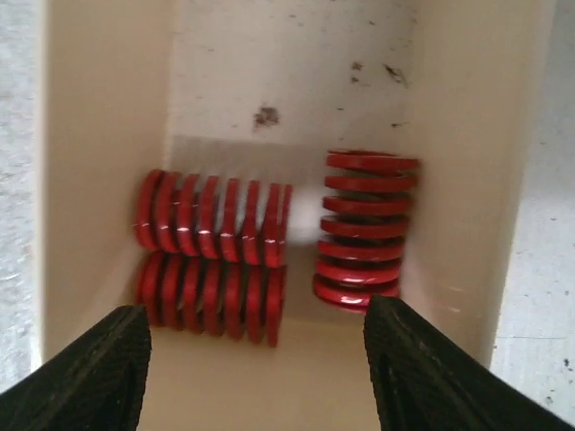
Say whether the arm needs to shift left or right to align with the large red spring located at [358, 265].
Relative to the end effector, the large red spring located at [358, 265] falls on the right.
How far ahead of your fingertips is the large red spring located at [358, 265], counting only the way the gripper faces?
Looking down the gripper's axis, the fingertips are behind the large red spring located at [358, 265] by 35 millimeters.
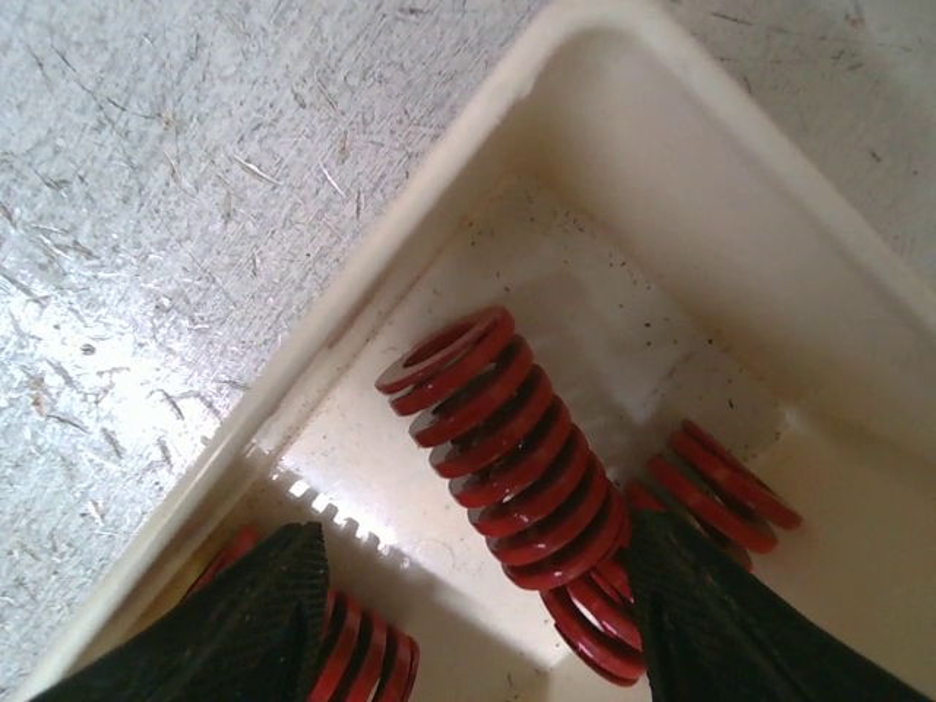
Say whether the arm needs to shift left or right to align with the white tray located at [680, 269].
Relative to the end effector, the white tray located at [680, 269] falls on the right.
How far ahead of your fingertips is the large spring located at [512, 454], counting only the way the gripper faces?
Looking down the gripper's axis, the fingertips are behind the large spring located at [512, 454] by 17 millimeters.
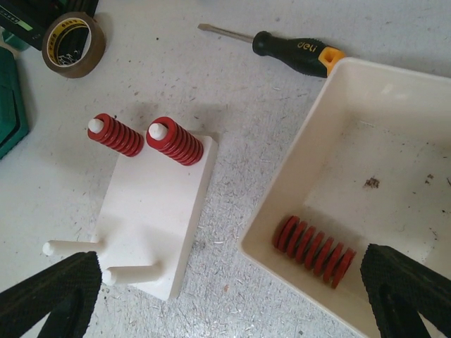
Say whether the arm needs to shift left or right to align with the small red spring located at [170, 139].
Relative to the end effector, the small red spring located at [170, 139] falls on the left.
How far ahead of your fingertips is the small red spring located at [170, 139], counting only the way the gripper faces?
Looking down the gripper's axis, the fingertips are behind the small red spring located at [170, 139] by 143 millimeters.
